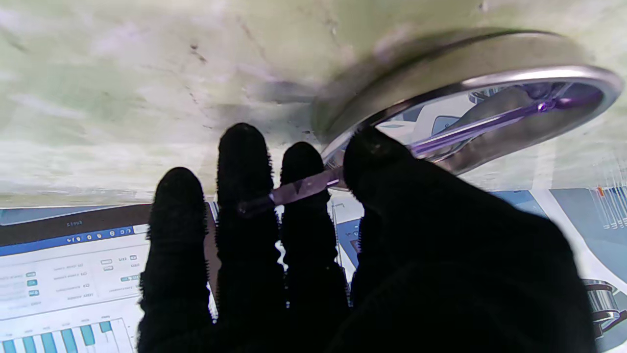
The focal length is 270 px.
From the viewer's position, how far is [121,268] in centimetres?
39.3

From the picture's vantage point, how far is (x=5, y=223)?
0.373 meters

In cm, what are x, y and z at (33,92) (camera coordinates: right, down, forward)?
(-11.0, -3.3, 10.3)

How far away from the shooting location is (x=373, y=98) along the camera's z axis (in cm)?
11.0

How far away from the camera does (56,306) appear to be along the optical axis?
0.364 meters

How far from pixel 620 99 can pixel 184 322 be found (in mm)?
255

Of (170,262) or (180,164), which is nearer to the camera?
(170,262)

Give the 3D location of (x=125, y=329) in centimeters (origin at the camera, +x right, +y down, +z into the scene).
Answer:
(-26.7, 21.8, 37.9)

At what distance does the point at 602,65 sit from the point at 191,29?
0.173 meters

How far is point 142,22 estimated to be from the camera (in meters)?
0.077

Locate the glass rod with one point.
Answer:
(304, 189)

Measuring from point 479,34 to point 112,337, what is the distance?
52.0 centimetres

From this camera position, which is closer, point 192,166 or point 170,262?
point 170,262

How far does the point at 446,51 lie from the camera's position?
9.5cm

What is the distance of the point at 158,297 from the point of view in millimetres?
93

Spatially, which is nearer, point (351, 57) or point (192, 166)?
point (351, 57)

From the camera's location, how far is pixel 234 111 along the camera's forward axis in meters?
0.132

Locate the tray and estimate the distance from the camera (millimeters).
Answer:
[490,64], 87 millimeters
